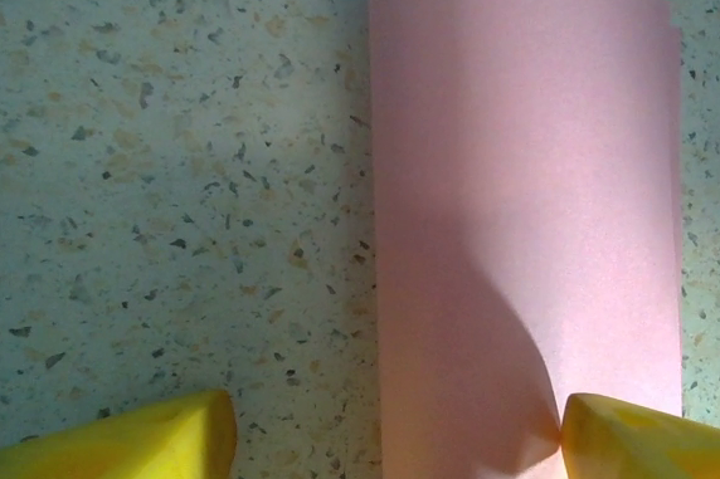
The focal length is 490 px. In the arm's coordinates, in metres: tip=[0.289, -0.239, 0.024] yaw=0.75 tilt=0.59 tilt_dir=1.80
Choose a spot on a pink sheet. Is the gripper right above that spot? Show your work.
Pink sheet: pixel (525, 57)
Where the gripper would land: (396, 419)
Error right in the image ≈ 0.023 m
Error up in the image ≈ 0.069 m
Image right, in the arm's axes = (cos(yaw), sin(yaw)) = (cos(0.75), sin(0.75)) = (0.732, 0.682)
Image up, in the arm's axes = (-sin(yaw), cos(yaw)) = (-0.682, 0.732)
Move = error right * image right + error up * image up = 0.023 * (0.732, 0.682) + 0.069 * (-0.682, 0.732) = (-0.030, 0.066) m
Target = tip + move = (0.289, -0.239) + (-0.030, 0.066) = (0.259, -0.173) m
Length of the move = sqrt((-0.030)^2 + 0.066^2) = 0.072 m
Lined up (within 0.02 m)? 0.072 >= 0.02, so no
